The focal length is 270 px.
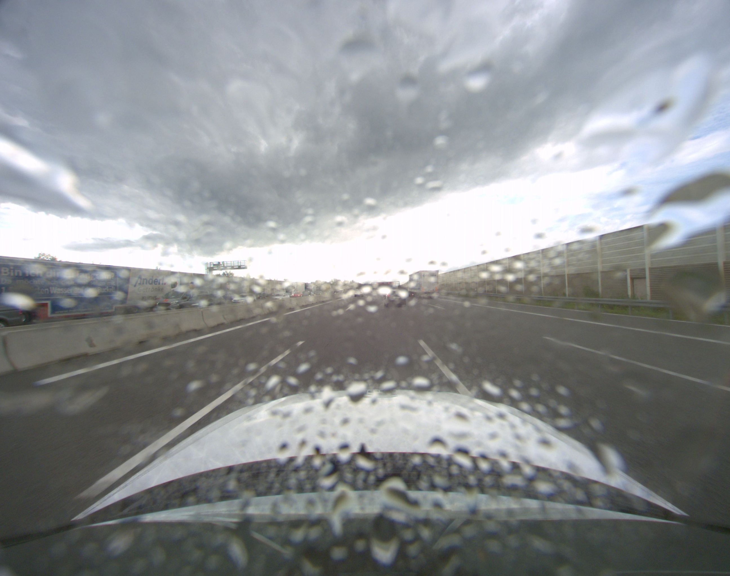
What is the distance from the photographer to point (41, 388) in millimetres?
4584

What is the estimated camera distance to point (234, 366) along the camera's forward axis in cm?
563

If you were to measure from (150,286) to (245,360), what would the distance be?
1025 inches

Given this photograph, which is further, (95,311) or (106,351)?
(95,311)

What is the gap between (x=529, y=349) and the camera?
258 inches

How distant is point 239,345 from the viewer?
304 inches

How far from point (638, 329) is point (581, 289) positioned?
19.5 m

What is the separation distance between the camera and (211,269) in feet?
190

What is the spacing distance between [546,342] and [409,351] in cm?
378

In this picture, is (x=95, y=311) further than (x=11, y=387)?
Yes

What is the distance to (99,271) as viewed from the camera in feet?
67.1

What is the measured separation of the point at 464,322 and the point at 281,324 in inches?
320

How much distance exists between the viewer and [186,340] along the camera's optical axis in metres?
8.76

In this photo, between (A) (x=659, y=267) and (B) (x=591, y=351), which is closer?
(B) (x=591, y=351)

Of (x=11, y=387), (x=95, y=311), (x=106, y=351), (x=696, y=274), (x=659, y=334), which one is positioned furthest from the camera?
(x=95, y=311)

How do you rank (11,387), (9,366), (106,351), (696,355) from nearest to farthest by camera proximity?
(11,387), (9,366), (696,355), (106,351)

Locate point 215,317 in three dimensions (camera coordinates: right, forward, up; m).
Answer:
(-6.97, 12.35, -1.39)

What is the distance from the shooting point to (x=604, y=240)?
22.8m

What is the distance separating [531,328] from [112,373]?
1161 centimetres

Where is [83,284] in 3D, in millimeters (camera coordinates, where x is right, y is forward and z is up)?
(-20330, 19350, 108)

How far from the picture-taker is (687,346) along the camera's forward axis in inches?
257

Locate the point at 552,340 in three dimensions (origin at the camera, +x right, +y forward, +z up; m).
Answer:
(5.05, 7.58, -1.47)

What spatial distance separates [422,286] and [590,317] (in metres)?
24.7
